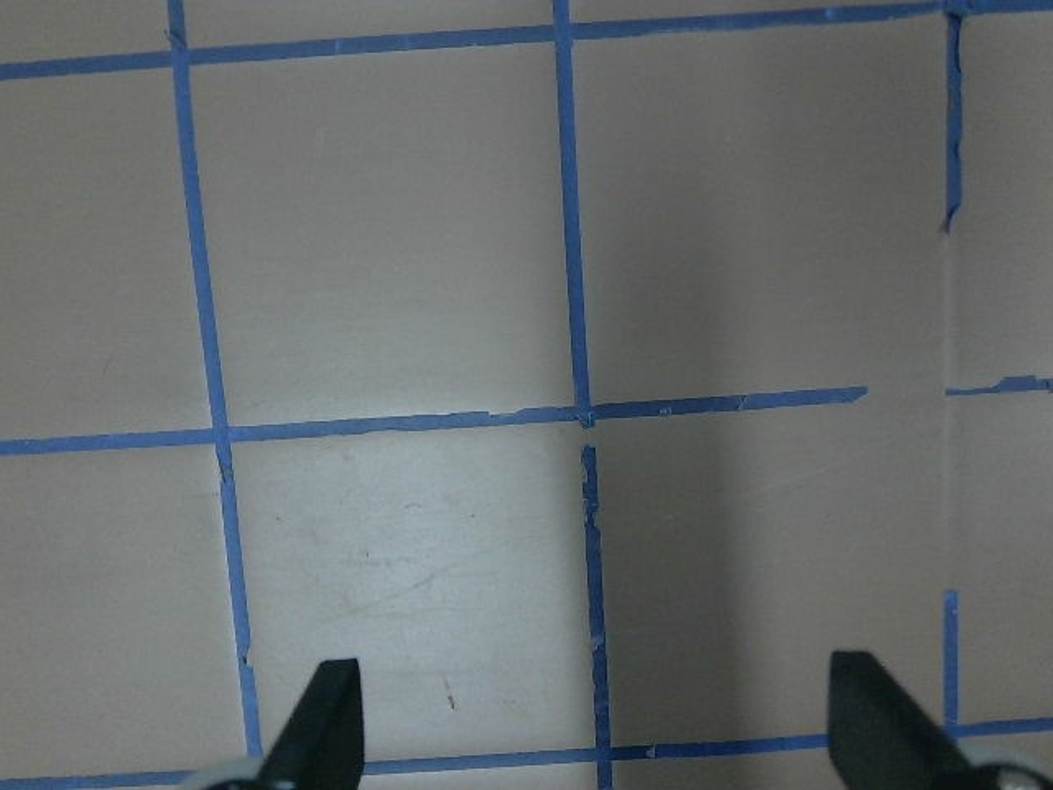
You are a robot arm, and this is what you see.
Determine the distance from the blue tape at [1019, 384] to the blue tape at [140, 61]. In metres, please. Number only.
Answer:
0.600
